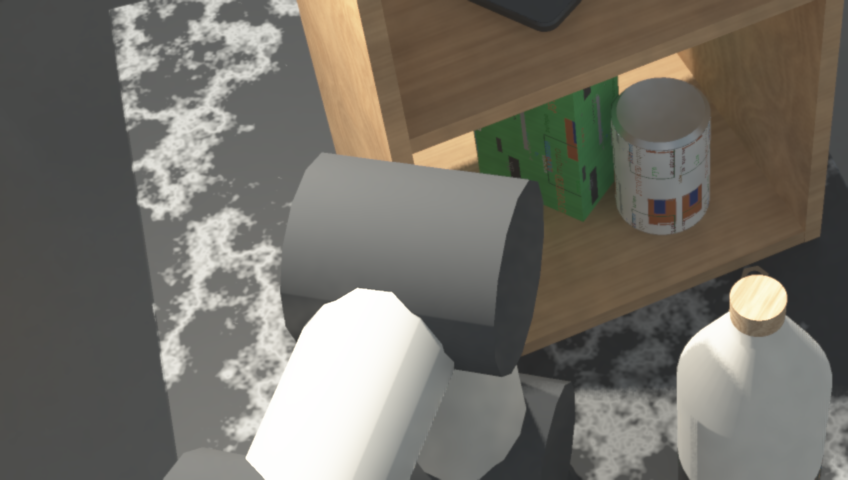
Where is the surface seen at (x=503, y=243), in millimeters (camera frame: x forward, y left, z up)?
(810, -40, -2)

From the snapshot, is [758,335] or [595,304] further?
[595,304]

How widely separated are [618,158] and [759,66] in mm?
127

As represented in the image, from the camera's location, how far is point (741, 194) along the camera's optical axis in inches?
51.01

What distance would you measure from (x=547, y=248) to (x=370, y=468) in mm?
511

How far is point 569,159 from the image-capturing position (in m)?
1.244

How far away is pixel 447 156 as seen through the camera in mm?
1360

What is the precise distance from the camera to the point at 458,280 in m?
0.813

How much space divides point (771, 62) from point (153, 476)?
132.8 cm

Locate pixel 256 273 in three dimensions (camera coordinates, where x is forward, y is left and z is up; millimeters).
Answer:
(1328, 137, -27)

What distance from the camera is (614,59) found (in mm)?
1039

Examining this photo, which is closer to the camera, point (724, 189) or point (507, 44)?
point (507, 44)

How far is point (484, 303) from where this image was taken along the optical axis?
81.1 cm

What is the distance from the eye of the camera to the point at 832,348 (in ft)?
3.980

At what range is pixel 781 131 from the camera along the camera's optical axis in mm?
1234

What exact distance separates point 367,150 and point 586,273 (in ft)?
0.771

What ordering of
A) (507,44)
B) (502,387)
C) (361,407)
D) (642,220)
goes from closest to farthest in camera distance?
(361,407) < (502,387) < (507,44) < (642,220)
